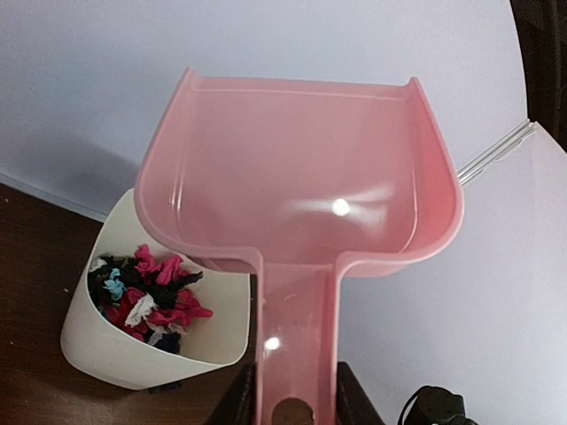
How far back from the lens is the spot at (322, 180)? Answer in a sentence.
The spot at (322, 180) lies at roughly 0.146 meters from the camera.
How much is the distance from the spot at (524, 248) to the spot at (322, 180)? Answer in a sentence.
A string stretched from the spot at (524, 248) to the spot at (322, 180) would measure 0.791 meters.
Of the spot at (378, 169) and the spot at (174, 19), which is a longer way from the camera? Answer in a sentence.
Between the spot at (378, 169) and the spot at (174, 19), the greater distance from the camera belongs to the spot at (174, 19).
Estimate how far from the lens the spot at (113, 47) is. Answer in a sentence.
The distance from the camera to the spot at (113, 47) is 0.342 meters.
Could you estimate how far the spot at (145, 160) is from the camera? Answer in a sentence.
From the viewpoint of this photo, the spot at (145, 160) is 0.117 meters away.
